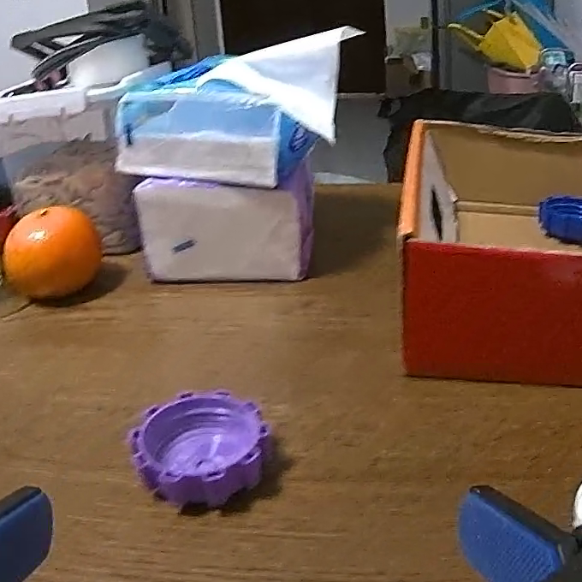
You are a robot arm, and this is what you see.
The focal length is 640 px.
If you faced the camera, which of your ears, right or left, would be nearer to the purple cap at pixel <198, 454>?
Answer:
right
If you stood opposite the camera facing the lens, which side is the purple cap at pixel <198, 454> on, left or right?
Answer:
right
